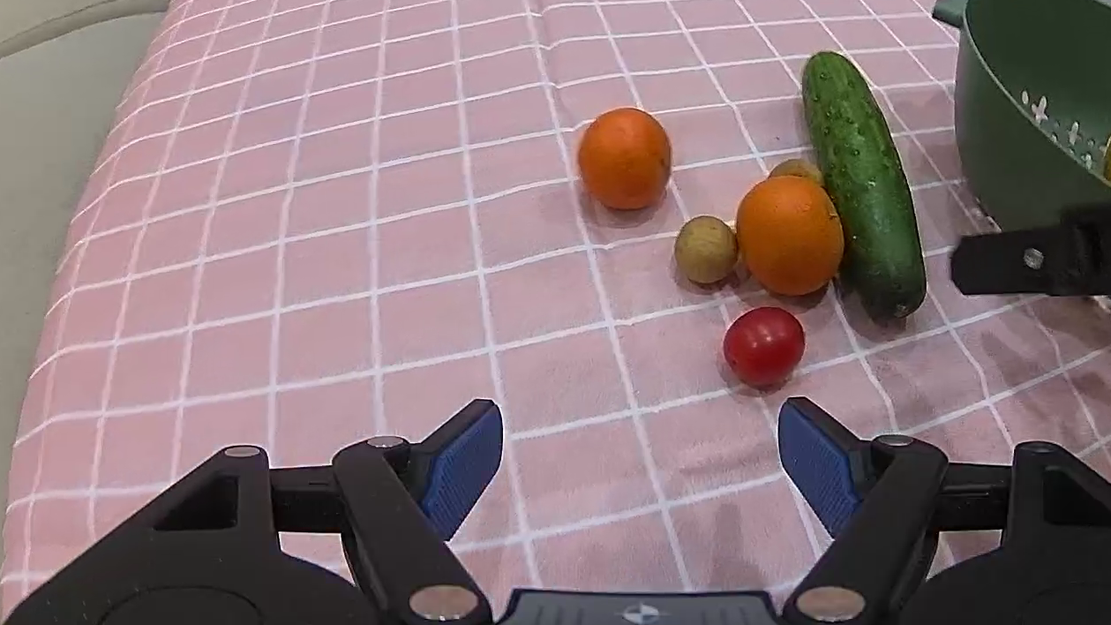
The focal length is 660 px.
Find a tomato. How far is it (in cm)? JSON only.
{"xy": [762, 346], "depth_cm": 22.7}
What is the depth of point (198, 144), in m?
0.31
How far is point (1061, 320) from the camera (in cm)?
26.1
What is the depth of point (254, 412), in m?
0.22
